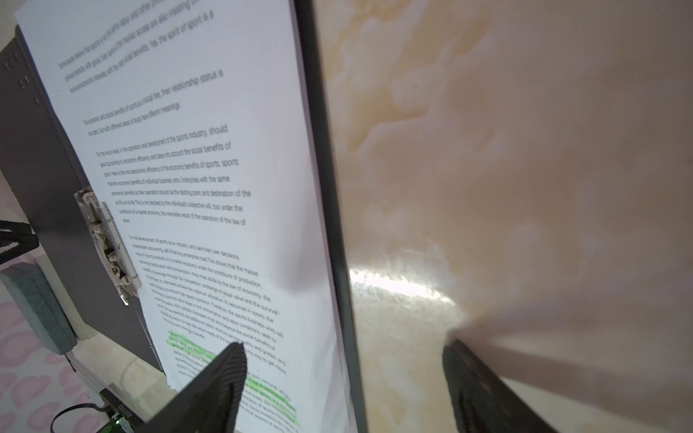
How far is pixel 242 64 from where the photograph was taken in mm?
93

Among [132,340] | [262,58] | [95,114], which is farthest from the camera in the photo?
[132,340]

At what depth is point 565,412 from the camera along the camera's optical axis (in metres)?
0.08

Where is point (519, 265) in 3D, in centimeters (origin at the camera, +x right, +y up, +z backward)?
(5.4, -1.4, -7.5)

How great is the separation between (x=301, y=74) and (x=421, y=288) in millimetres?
86

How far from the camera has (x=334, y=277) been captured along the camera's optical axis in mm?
111

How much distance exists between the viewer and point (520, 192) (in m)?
0.07

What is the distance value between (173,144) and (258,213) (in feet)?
0.19

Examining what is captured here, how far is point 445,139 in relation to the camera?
7.3 centimetres

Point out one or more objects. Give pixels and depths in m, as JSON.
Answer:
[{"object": "files", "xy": [209, 209], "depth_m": 0.127}]

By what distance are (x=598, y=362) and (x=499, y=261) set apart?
0.131 feet

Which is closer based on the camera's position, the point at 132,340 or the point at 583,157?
the point at 583,157

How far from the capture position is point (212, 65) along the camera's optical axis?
0.10 m

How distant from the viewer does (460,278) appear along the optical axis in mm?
85

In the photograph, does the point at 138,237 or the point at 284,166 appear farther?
the point at 138,237

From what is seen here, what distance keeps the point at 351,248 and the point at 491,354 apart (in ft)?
0.21

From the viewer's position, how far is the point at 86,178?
0.631 ft

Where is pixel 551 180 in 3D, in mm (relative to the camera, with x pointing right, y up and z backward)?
(56, 9, -65)
